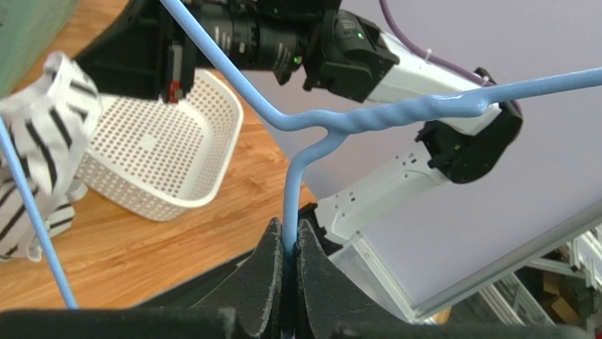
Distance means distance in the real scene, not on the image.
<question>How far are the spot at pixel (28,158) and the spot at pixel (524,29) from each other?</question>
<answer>They're about 779 mm apart.</answer>
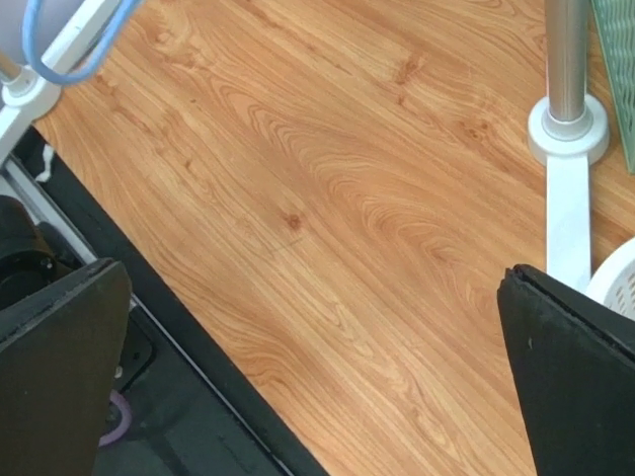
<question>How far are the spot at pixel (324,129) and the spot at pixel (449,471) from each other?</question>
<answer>They're about 300 mm apart.</answer>
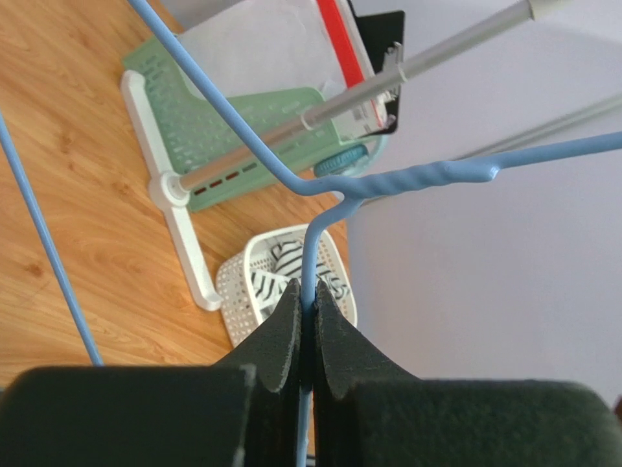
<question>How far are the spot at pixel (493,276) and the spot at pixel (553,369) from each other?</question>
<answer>They're about 237 mm apart.</answer>
